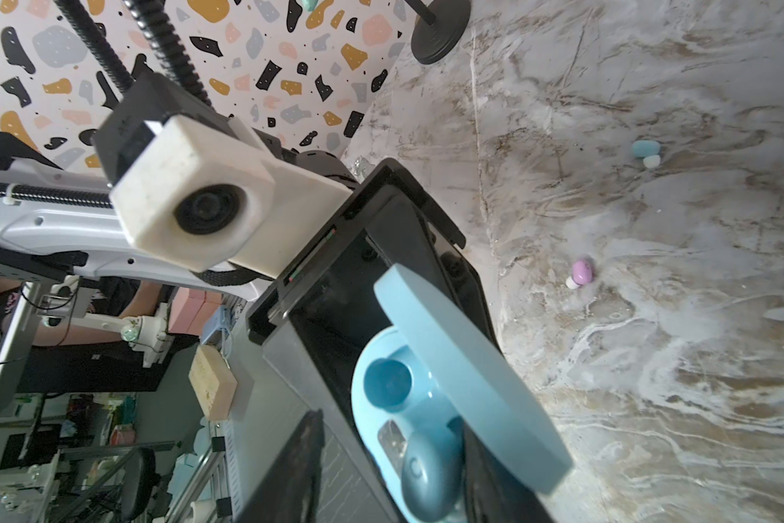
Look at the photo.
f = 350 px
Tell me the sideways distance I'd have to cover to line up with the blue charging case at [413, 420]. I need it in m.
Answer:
Right 0.006 metres.
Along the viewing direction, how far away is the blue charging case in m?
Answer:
Approx. 0.099 metres.
